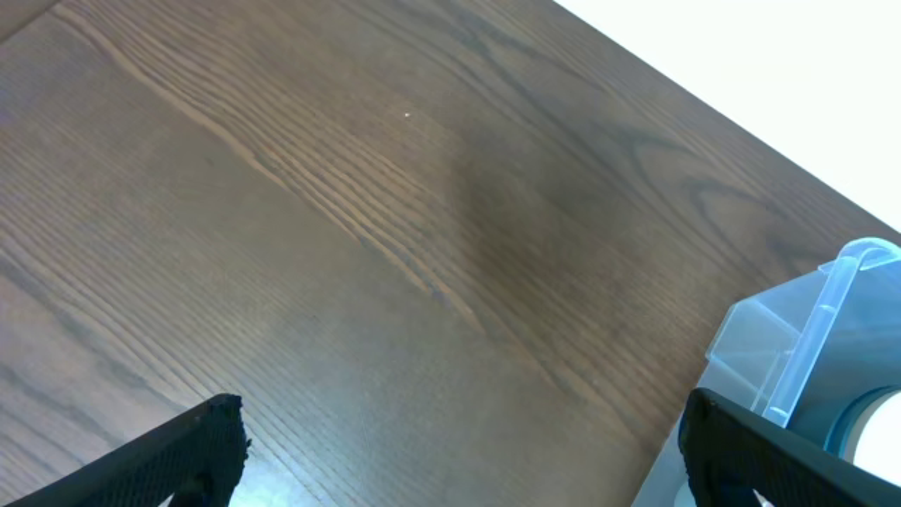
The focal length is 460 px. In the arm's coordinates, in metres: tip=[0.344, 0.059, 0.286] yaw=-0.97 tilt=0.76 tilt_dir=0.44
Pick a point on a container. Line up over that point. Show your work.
Container: at (805, 347)
Going straight down, the gripper lands at: (397, 397)
Offset right in the image: about 0.252 m
Offset up in the image: about 0.032 m
Image right, in the arm's axes = (cos(yaw), sin(yaw)) = (cos(-0.97), sin(-0.97)) = (0.565, -0.825)
Image up, in the arm's axes = (-sin(yaw), cos(yaw)) = (0.825, 0.565)
Move = offset right * image right + offset up * image up = 0.252 * (0.565, -0.825) + 0.032 * (0.825, 0.565) = (0.169, -0.190) m
New position = tip + move = (0.344, 0.059) + (0.169, -0.190) = (0.513, -0.131) m
Length of the move = sqrt(0.169^2 + (-0.190)^2) = 0.254 m
Lined up already (within 0.02 m)? 0.254 >= 0.02, so no
